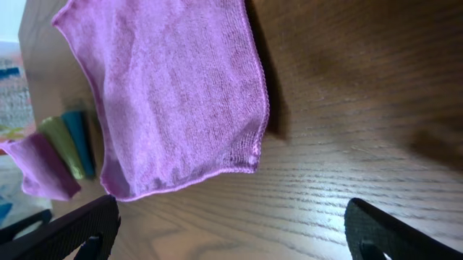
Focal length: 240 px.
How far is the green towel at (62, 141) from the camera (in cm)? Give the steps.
Real span ≈ 10.2 cm
Opposite edges: (45, 119), (83, 167)
Span in the image = √((83 − 45)² + (167 − 119)²) = 61 px
Distance from the camera = focal length × real span ÷ span in the image = 240 × 10.2 ÷ 61 = 40.1 cm
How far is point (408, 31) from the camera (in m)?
0.105
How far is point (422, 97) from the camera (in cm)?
10.5
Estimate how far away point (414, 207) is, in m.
0.113
